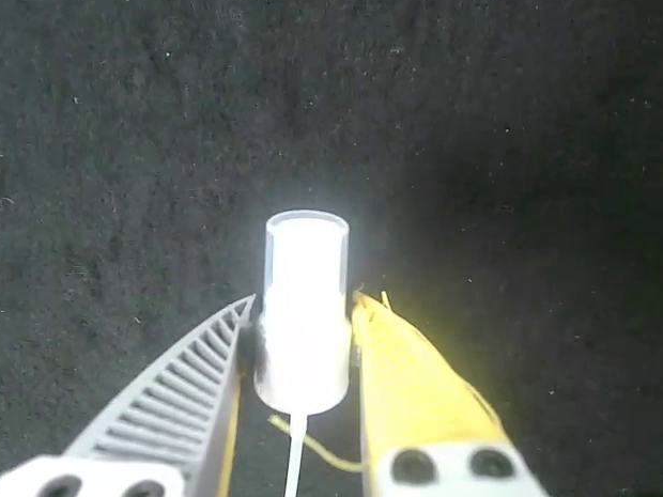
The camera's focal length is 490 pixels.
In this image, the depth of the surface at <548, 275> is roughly nineteen centimetres.
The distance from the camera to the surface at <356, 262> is twenty centimetres.
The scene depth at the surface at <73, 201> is twenty-one centimetres.
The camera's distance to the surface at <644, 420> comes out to twenty centimetres.
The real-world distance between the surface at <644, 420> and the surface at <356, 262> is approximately thirteen centimetres.
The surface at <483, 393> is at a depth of twenty centimetres.
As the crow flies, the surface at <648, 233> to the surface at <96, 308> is twenty-three centimetres.
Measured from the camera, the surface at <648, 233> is nineteen centimetres away.
